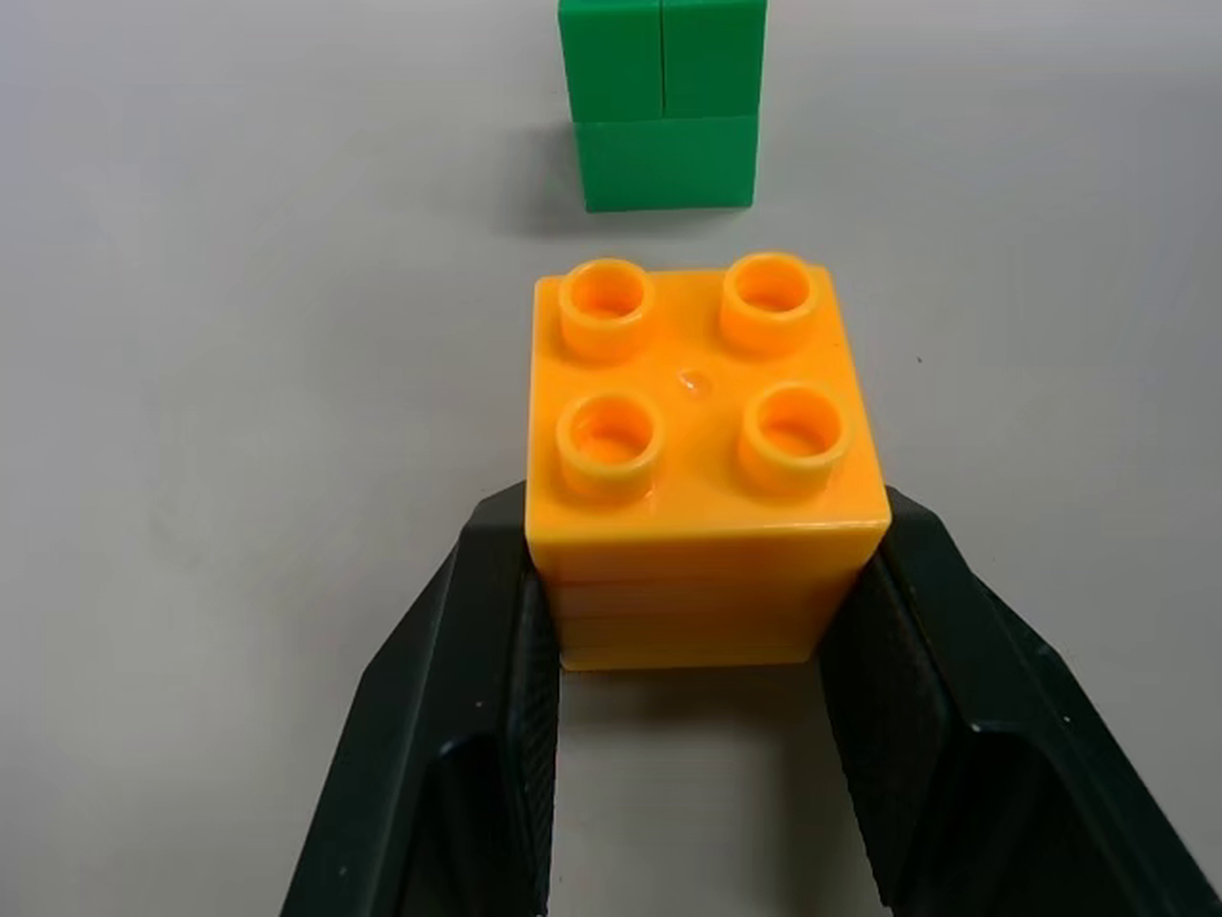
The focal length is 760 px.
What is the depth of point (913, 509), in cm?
8.0
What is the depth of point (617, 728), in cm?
8.2
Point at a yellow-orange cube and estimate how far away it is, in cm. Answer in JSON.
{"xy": [699, 459], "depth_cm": 7.2}
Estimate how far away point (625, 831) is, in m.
0.077
